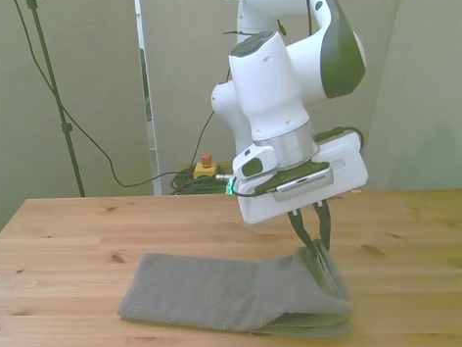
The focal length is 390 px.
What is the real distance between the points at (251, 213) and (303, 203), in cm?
8.3
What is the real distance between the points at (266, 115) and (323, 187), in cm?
14.8
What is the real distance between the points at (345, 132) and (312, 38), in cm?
14.4
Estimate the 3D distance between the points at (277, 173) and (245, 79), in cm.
14.7
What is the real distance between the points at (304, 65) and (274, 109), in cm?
9.7
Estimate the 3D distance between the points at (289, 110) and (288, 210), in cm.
15.7
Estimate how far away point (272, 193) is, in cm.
59.6
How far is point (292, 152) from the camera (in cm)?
54.3
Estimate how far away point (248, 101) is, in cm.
53.0
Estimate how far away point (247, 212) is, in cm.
60.8
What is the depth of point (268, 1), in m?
0.677
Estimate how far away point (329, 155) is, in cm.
56.7
